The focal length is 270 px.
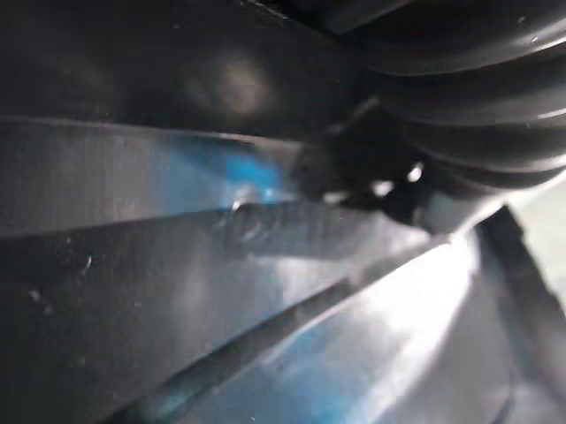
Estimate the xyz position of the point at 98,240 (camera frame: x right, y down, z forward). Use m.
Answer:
(-0.056, 0.006, 0.078)

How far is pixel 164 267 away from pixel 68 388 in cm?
5.0

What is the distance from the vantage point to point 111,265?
0.081 meters

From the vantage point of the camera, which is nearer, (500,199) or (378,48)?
(378,48)

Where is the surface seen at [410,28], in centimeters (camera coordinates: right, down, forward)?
(2.5, -4.0, 5.6)

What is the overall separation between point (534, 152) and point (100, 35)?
4.13 inches

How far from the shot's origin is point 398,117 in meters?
0.081

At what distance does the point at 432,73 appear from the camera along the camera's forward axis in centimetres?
6.2

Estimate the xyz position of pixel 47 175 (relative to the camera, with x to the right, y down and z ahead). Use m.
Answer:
(-0.066, -0.012, 0.072)

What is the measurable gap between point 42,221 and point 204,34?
6.6 centimetres

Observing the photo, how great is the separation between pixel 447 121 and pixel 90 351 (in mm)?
131

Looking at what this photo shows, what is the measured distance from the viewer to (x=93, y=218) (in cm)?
7.7

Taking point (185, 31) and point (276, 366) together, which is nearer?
point (185, 31)

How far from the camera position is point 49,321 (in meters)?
0.084

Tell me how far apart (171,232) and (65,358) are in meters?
0.054

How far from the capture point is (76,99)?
72mm

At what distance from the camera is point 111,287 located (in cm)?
8.3

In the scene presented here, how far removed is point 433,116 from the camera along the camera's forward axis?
0.070m

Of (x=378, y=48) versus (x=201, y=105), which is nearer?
(x=378, y=48)

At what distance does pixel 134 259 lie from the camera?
85mm
